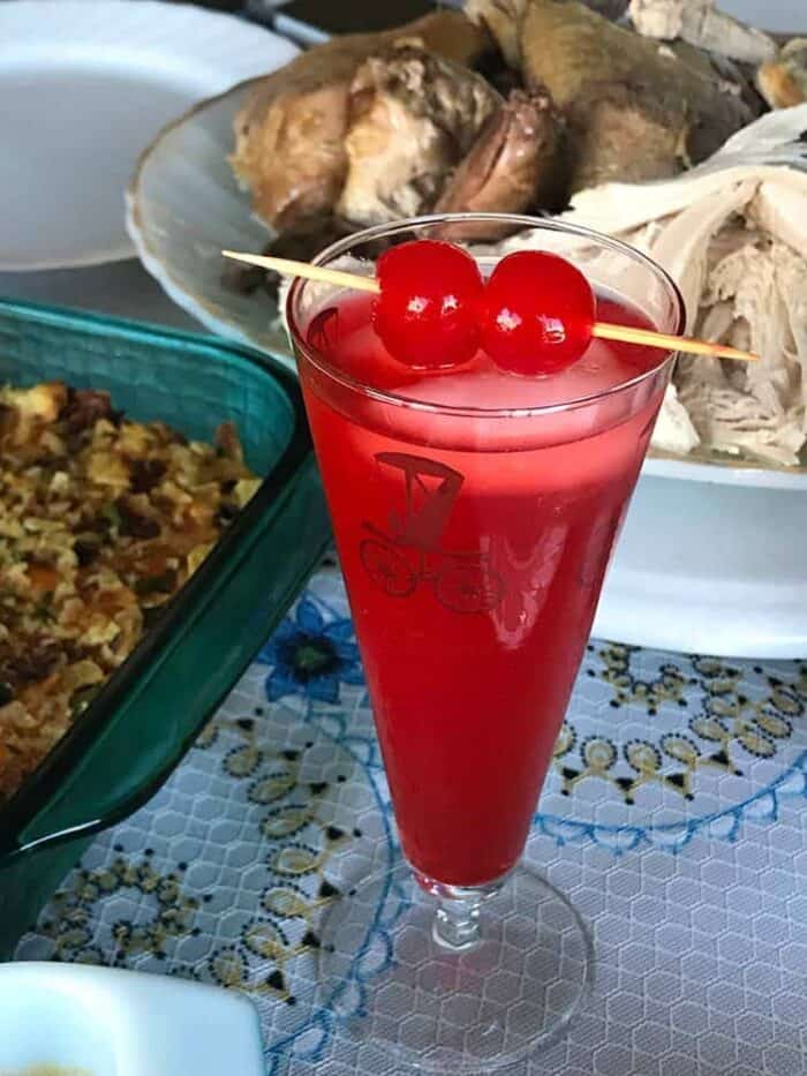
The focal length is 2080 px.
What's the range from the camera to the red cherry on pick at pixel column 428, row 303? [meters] 0.33 meters
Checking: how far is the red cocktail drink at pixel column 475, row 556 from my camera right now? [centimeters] 34 centimeters
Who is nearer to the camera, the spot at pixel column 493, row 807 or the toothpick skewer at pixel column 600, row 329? The toothpick skewer at pixel column 600, row 329
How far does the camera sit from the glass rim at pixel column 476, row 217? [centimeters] 37 centimeters
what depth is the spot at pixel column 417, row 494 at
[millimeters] 332 millimeters
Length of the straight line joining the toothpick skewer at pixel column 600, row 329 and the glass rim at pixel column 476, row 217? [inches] 2 inches
